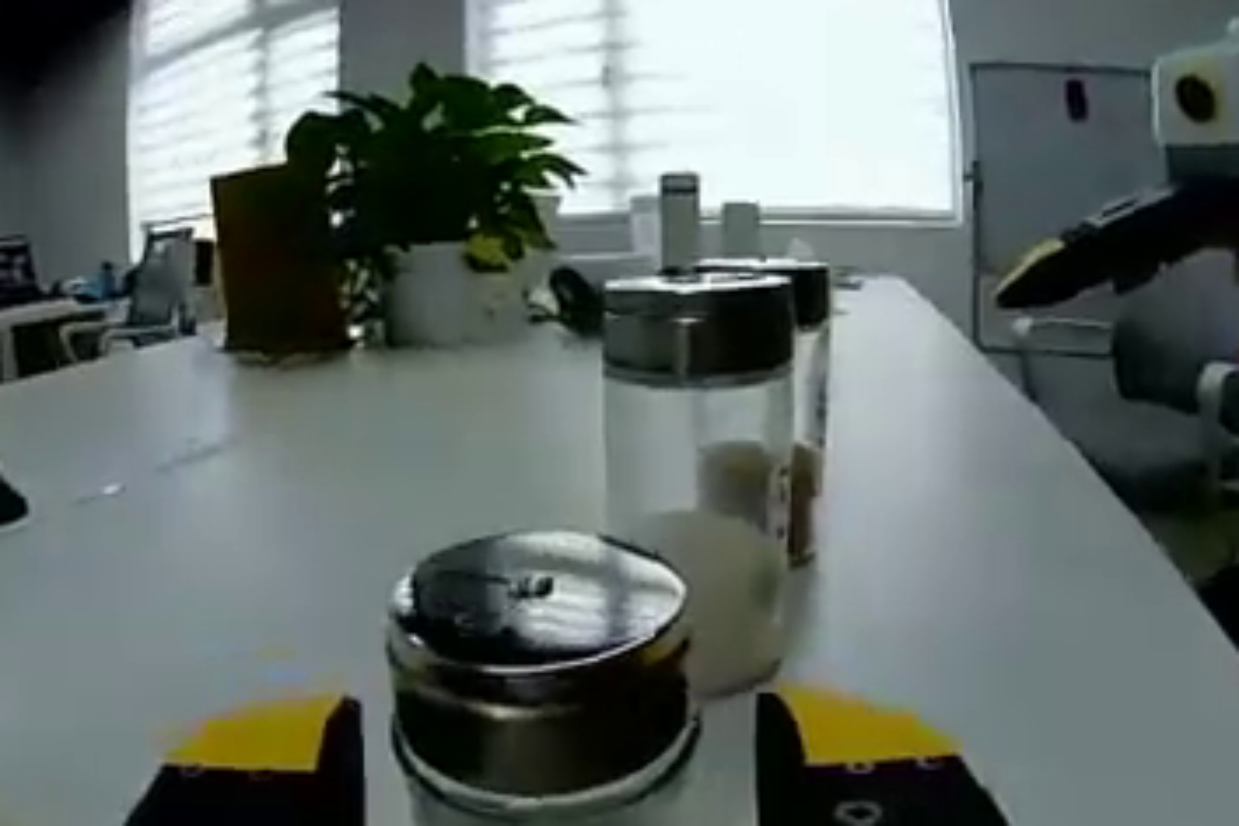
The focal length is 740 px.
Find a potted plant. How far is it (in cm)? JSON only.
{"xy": [428, 176], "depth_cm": 89.5}
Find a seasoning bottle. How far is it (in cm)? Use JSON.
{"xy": [547, 733], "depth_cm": 8.3}
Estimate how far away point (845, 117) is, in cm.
215.6
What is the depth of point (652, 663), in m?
0.088
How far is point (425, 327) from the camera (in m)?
0.896
